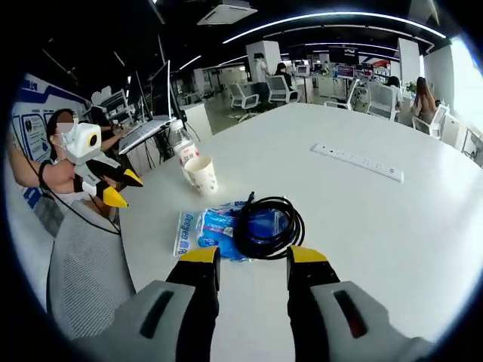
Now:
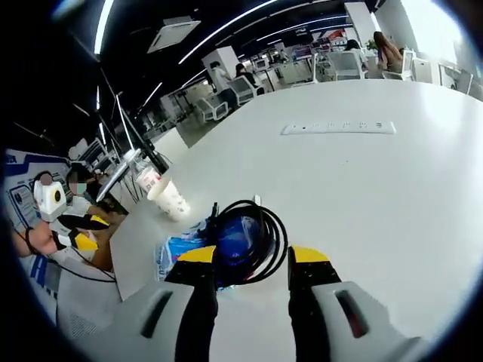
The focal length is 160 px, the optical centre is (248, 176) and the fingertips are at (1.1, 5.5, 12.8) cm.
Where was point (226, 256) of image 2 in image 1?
[253, 235]
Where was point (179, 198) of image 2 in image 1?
[214, 177]
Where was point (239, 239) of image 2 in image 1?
[267, 225]
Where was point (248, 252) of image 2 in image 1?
[275, 237]
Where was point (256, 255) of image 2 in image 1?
[280, 240]
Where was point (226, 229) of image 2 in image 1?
[257, 215]
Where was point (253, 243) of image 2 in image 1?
[281, 231]
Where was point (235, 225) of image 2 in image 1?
[266, 214]
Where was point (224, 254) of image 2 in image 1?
[252, 233]
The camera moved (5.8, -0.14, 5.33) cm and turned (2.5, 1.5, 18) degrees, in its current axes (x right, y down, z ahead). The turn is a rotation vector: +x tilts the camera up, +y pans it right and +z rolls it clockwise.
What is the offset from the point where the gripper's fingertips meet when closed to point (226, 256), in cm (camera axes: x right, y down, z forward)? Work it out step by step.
Same point in image 1: (253, 235)
Lens distortion: too large to triangulate
Depth ~ 16.7 cm
Right of the camera ~ -2.6 cm
Down from the camera ~ 9.2 cm
Offset = (right, down, depth) - fingertips = (-2.6, 9.2, 16.7) - (1.1, 5.5, 12.8) = (-3.7, 3.7, 3.9) cm
Between the fingers? no
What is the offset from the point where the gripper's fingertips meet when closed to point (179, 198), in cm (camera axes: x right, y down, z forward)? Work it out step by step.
Same point in image 1: (214, 177)
Lens distortion: too large to triangulate
Depth ~ 29.5 cm
Right of the camera ~ -13.7 cm
Down from the camera ~ 4.4 cm
Offset = (right, down, depth) - fingertips = (-13.7, 4.4, 29.5) - (1.1, 5.5, 12.8) = (-14.8, -1.1, 16.7) cm
Between the fingers? no
